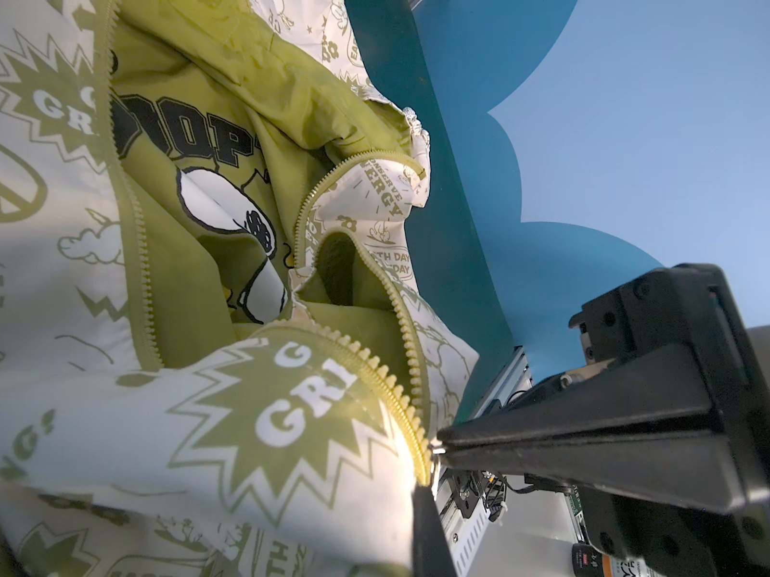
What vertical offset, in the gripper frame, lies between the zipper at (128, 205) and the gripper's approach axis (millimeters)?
up: 63
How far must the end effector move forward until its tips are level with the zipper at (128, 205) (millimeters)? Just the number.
107
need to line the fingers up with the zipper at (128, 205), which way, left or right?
left
